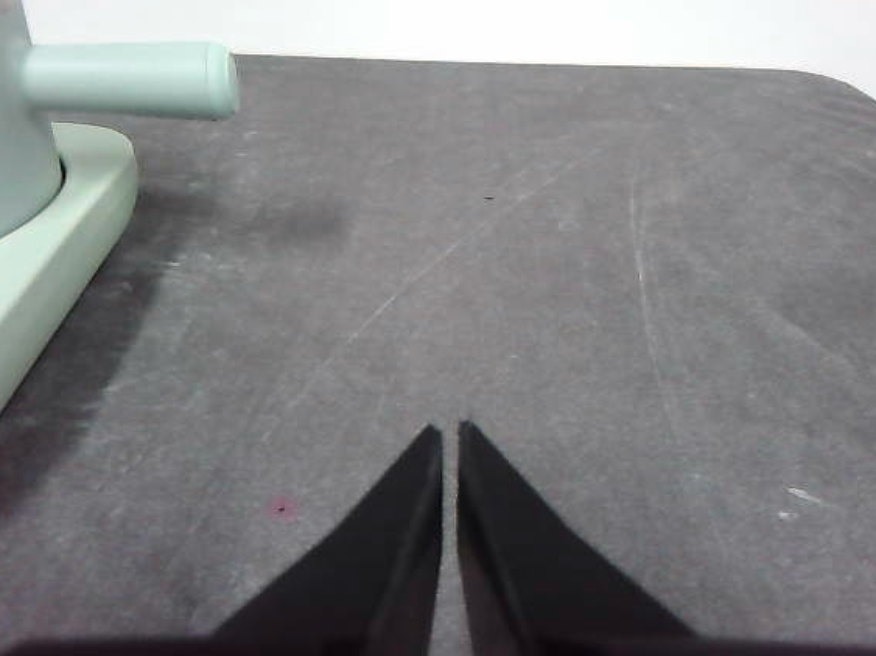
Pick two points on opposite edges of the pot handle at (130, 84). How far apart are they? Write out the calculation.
True span ≈ 2.7 cm
Endpoints: (130, 44), (130, 112)
Span in pixels = 112 - 44 = 68 px
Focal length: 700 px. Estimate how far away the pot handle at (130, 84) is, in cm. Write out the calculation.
Distance from the camera = focal length × true span / span in pixels = 700 × 2.7 / 68 = 27.8 cm
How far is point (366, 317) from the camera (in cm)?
34.2
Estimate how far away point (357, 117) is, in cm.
56.3
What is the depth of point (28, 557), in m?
0.23
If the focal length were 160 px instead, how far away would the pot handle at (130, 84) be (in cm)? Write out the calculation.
Distance from the camera = focal length × true span / span in pixels = 160 × 2.7 / 68 = 6.4 cm
